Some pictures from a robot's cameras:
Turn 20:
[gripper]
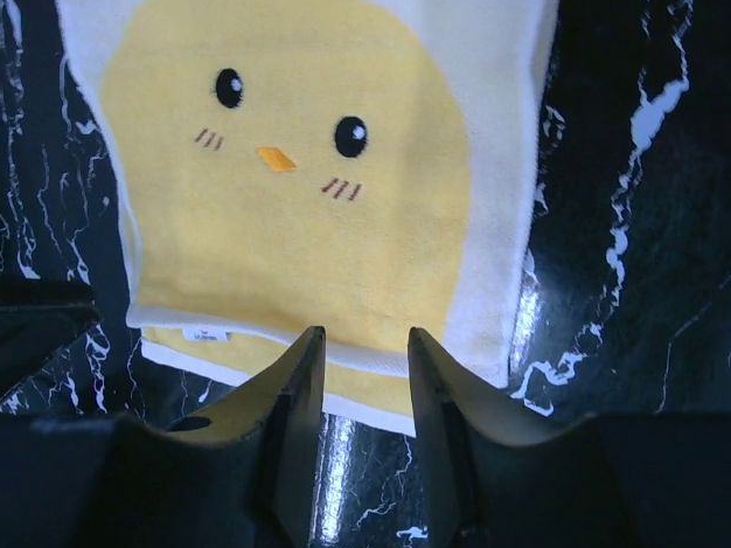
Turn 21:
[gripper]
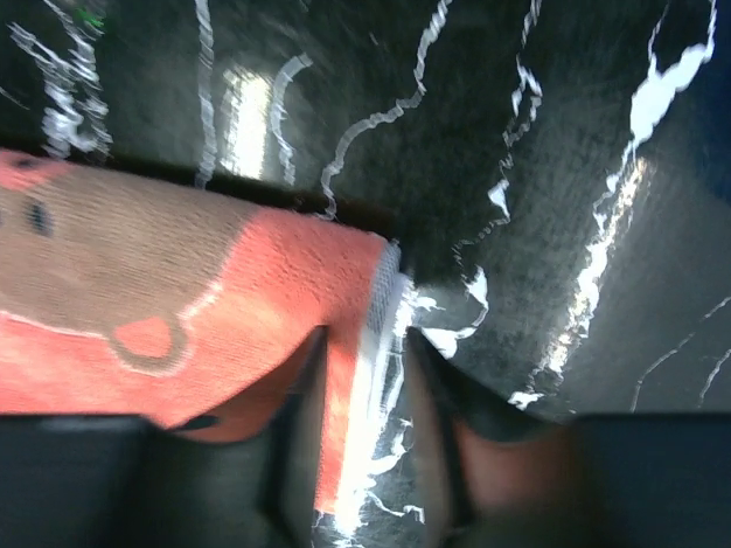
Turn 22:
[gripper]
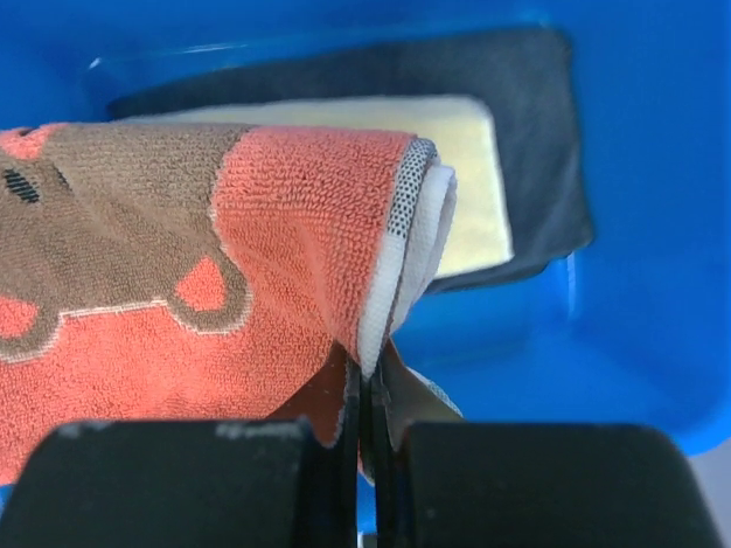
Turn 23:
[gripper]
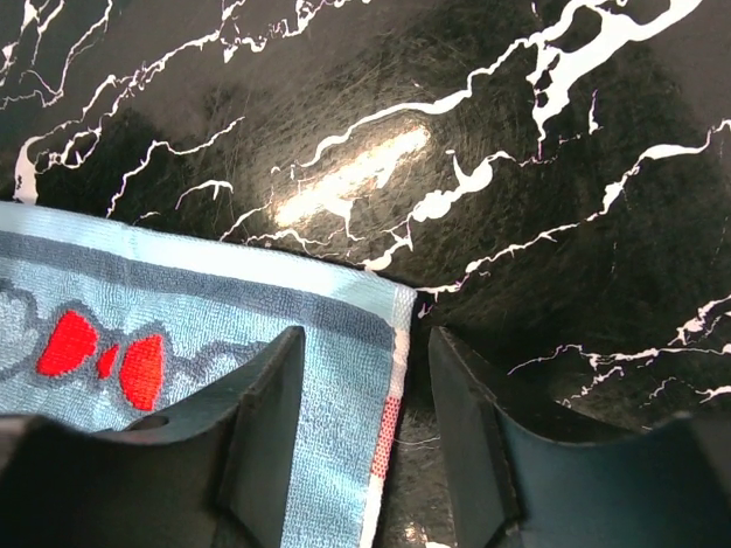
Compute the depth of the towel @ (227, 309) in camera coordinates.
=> 16.8 centimeters
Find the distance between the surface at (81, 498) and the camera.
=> 4.1 centimeters
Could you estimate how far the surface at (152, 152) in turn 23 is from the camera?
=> 18.1 centimeters
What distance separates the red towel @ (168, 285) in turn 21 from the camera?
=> 15.9 centimeters
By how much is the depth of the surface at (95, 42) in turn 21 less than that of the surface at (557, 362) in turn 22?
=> 17.5 centimeters
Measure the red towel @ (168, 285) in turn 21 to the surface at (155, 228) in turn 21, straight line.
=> 2.1 centimeters
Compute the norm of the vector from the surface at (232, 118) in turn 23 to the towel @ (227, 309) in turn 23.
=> 7.0 centimeters
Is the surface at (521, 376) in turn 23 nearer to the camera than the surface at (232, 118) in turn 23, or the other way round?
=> the surface at (521, 376) in turn 23
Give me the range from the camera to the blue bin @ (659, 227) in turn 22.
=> 28.3 centimeters
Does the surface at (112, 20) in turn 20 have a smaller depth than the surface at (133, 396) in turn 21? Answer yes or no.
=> no
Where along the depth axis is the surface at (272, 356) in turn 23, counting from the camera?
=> 11.5 centimeters
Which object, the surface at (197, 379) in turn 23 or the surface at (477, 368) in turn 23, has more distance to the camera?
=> the surface at (197, 379) in turn 23
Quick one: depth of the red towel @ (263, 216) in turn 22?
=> 12.1 centimeters
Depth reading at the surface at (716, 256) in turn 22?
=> 24.8 centimeters
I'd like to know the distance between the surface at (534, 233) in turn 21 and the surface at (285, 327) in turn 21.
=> 9.1 centimeters
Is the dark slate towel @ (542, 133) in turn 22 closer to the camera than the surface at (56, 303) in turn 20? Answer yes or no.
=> no
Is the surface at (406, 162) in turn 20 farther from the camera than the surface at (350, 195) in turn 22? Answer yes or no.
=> yes
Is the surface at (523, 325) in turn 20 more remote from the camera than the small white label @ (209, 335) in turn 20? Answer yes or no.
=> no
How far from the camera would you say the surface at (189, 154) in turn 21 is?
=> 16.1 centimeters
